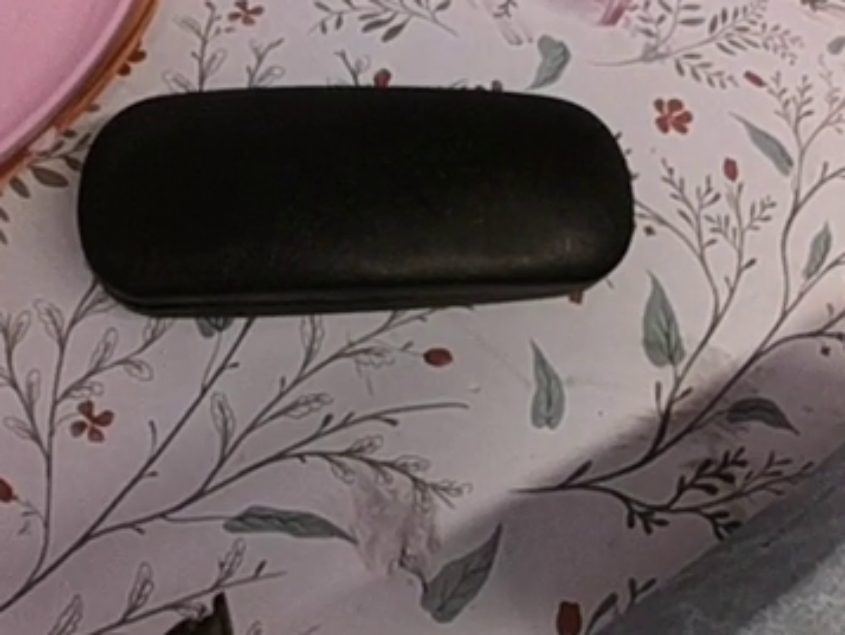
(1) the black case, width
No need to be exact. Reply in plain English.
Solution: The breadth of the black case is about 6 cm.
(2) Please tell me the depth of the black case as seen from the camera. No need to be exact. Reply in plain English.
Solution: The black case is at a depth of 20 cm.
